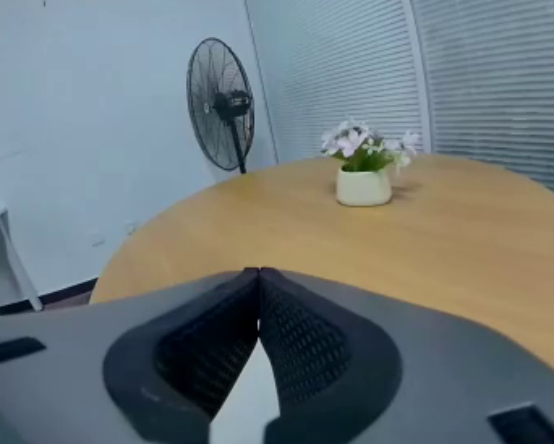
Input: Please verify whether the lens is less than 0.8 metres from the spot at (272, 264).
Output: yes
Input: Please verify whether the lens is less than 0.8 metres from the spot at (321, 211).
Output: yes
Input: Please verify whether the lens is less than 2 metres from the spot at (119, 67).
Output: yes
Input: Please verify whether the lens is less than 2 metres from the spot at (44, 107).
Output: yes
Input: Please verify whether the lens is less than 0.2 metres from the spot at (467, 209).
Output: no
Input: Please verify whether the lens is less than 0.55 metres from the spot at (203, 88).
Output: no
Input: What's the distance from my viewpoint to the spot at (294, 162)? (Unit: m) No need to be exact. Number only.
Output: 0.97
Input: How far is the spot at (119, 67) to the spot at (321, 211)? (Unit: m) No need to be exact. Number only.
Output: 1.56
